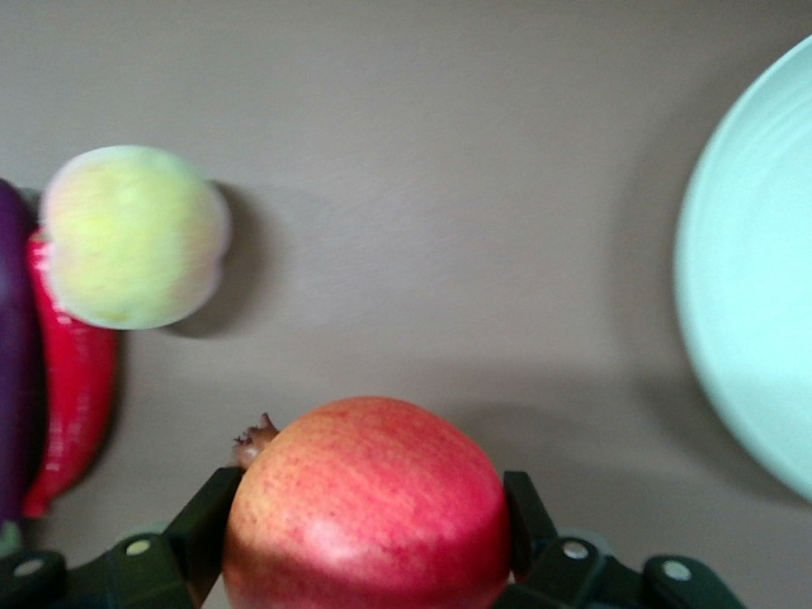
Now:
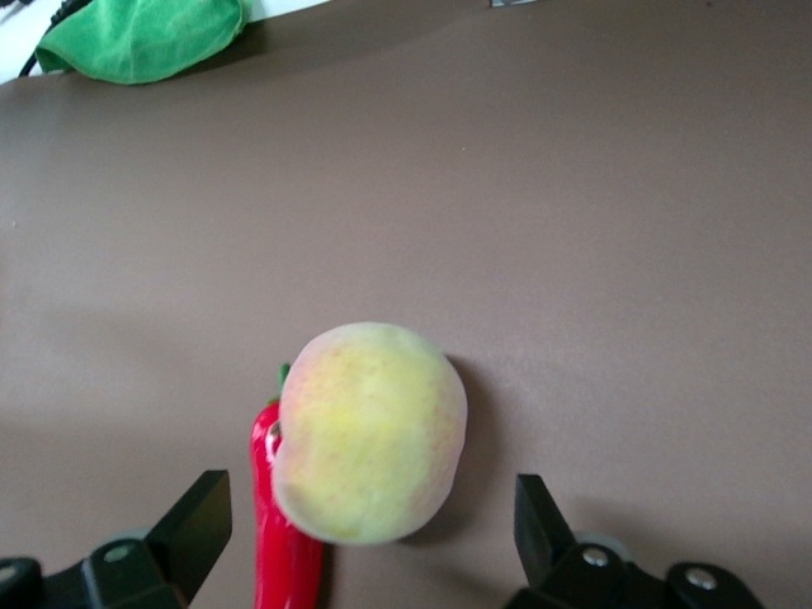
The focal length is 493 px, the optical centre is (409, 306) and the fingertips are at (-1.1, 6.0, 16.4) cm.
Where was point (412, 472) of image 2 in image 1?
[169, 267]
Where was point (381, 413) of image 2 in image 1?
[137, 219]
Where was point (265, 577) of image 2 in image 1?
[59, 367]
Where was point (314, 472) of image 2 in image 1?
[81, 267]
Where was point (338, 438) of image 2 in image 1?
[98, 239]
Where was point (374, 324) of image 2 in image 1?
[134, 146]
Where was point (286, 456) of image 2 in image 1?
[55, 254]
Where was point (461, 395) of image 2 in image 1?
[218, 210]
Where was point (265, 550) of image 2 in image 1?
[55, 344]
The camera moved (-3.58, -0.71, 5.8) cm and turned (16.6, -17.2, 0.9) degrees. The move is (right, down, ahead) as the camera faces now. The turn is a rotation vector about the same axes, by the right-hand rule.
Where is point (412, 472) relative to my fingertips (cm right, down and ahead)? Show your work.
Same point in image 1: (169, 267)
Lens distortion: small
With the camera's turn undone = (169, 267) rotated by (-16.6, 17.2, -0.9) degrees = (332, 412)
Disparity in x = 332 − 412 = -80 px
Pixels from centre = 332 − 409 = -77 px
Depth = (focal length × move right − pixels from centre × move ahead) / disparity = (493 × (-3.58) − (-77) × 5.8) / (-80) = (-1764.94 − (-446.6)) / (-80) = -1318.34 / (-80) = 16.5 cm
Right of the camera = (x − centre x) × depth / focal length = (412 − 409) × 16.5 / 493 = 0.1 cm
Down from the camera = (y − centre y) × depth / focal length = (472 − 306) × 16.5 / 493 = 5.6 cm
Offset = (right, down, depth) − fingertips = (0.1, 5.6, 16.5) − (-1.1, 6.0, 16.4) = (1.2, -0.4, 0.1) cm
Would closing now pinch that exact spot? yes
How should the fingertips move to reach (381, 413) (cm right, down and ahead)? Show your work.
Same point in image 1: (137, 219)
Lens distortion: small
With the camera's turn undone = (137, 219) rotated by (-16.6, 17.2, -0.9) degrees = (309, 368)
Disparity in x = 309 − 381 = -72 px
Pixels from centre = 309 − 409 = -100 px
Depth = (focal length × move right − pixels from centre × move ahead) / disparity = (493 × (-3.58) − (-100) × 5.8) / (-72) = (-1764.94 − (-580)) / (-72) = -1184.94 / (-72) = 16.5 cm
Right of the camera = (x − centre x) × depth / focal length = (381 − 409) × 16.5 / 493 = -0.9 cm
Down from the camera = (y − centre y) × depth / focal length = (413 − 306) × 16.5 / 493 = 3.6 cm
Offset = (right, down, depth) − fingertips = (-0.9, 3.6, 16.5) − (-1.1, 6.0, 16.4) = (0.2, -2.4, 0.1) cm
Would closing now pinch that exact spot? no
